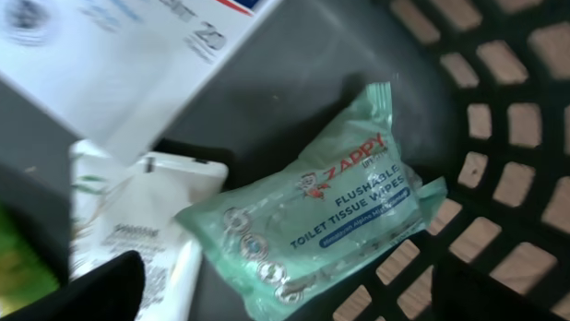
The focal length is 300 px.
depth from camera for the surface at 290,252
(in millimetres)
~139 millimetres

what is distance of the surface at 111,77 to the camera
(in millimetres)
~138 millimetres

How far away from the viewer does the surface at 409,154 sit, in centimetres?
~17.7 centimetres

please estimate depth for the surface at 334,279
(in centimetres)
~14.5 centimetres

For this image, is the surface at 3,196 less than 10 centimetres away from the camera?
No

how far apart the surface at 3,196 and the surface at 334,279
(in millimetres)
~181 millimetres

